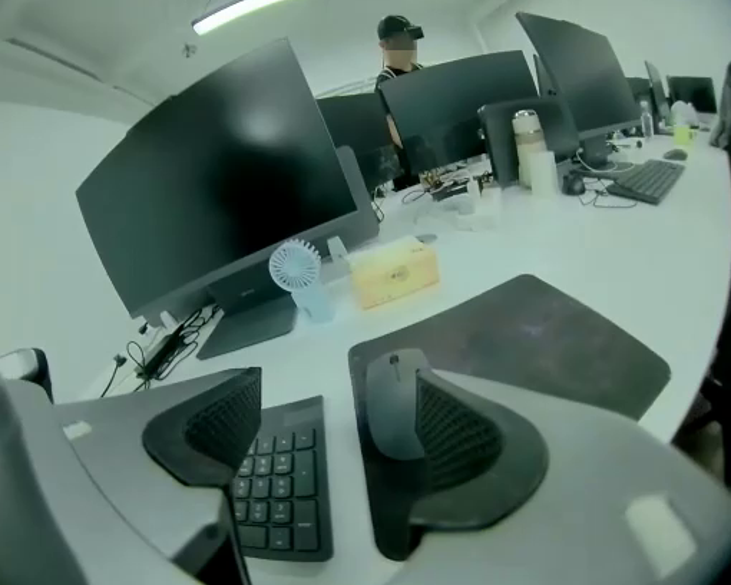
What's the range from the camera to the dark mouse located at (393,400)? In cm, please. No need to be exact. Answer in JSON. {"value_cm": 17}
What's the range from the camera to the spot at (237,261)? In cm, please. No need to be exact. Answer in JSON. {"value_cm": 31}
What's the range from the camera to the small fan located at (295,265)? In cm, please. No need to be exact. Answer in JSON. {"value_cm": 28}
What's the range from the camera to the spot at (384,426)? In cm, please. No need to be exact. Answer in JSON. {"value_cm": 15}
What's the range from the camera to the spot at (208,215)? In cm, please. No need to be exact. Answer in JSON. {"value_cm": 27}
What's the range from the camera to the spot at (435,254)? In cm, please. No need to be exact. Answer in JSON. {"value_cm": 29}
